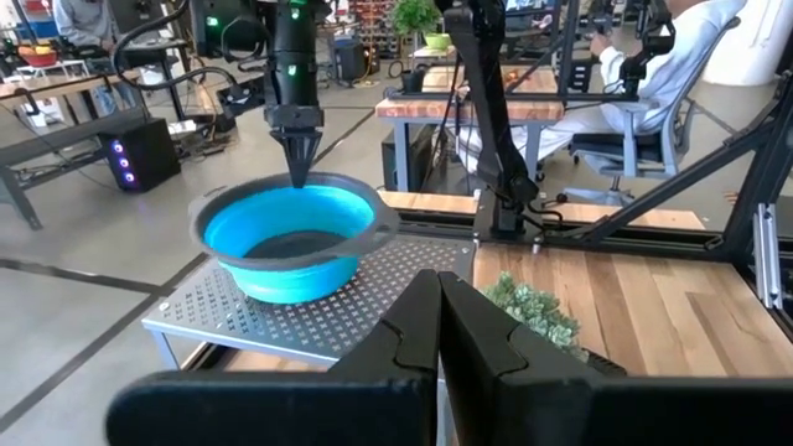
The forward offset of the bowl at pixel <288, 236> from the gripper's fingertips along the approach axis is 37.3 cm.
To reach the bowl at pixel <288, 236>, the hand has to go left.
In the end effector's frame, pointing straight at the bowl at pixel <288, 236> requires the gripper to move down.
